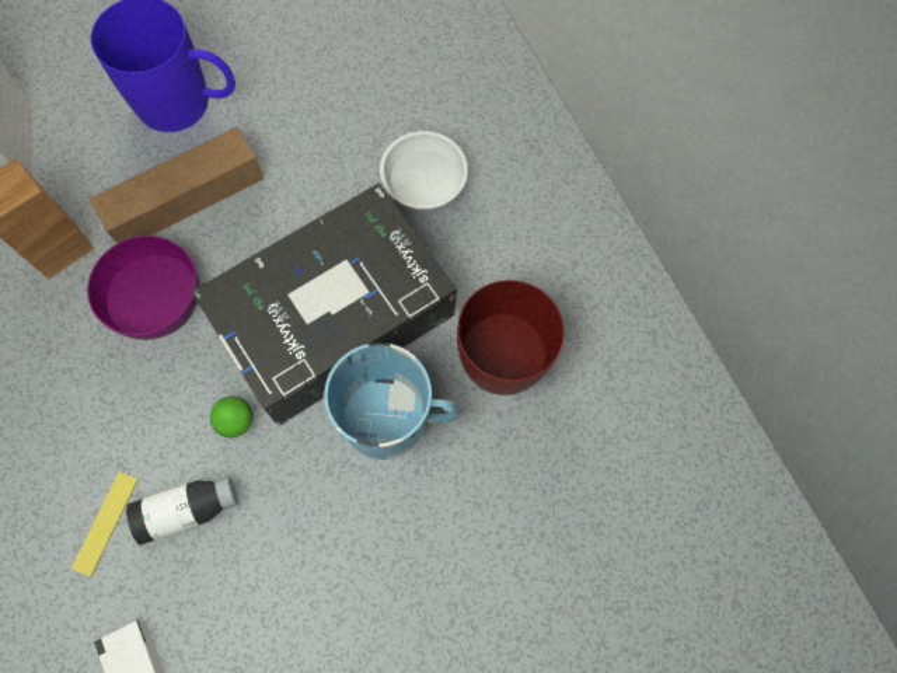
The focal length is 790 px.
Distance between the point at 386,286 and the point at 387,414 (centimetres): 13.6
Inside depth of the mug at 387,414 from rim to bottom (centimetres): 9.7
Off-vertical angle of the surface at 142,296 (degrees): 90
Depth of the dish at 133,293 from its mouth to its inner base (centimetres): 3.4
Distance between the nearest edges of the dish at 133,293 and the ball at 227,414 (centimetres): 9.6
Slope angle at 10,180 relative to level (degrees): 0
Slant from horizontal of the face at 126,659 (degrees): 0
